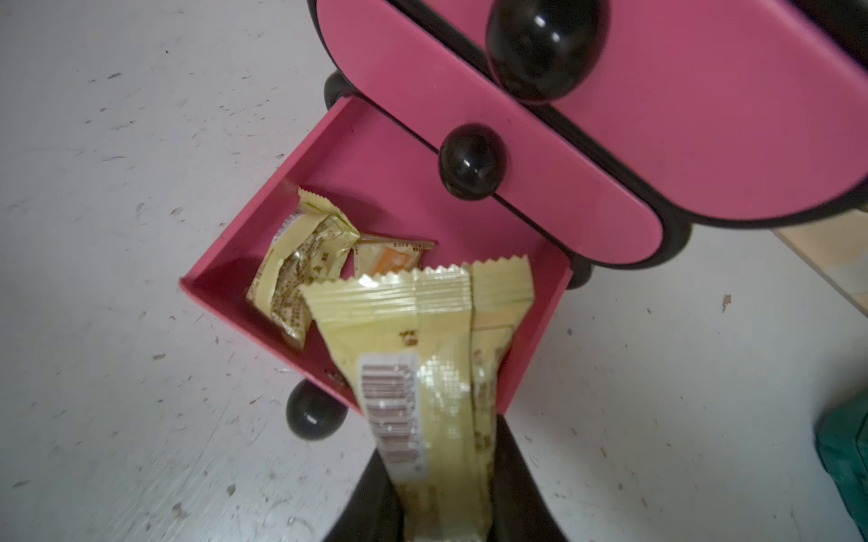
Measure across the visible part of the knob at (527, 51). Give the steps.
Real size ≈ 2.9 cm
Edges: (487, 51), (599, 51)
Size in the image = 599 − 487 = 112 px
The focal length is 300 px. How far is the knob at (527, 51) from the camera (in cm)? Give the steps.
Distance = focal length × real size / size in the image = 300 × 2.9 / 112 = 7.8 cm
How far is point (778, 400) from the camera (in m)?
0.278
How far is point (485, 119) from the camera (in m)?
0.129
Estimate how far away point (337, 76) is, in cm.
18.0
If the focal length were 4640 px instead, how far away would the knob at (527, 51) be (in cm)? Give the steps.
Distance = focal length × real size / size in the image = 4640 × 2.9 / 112 = 120.1 cm
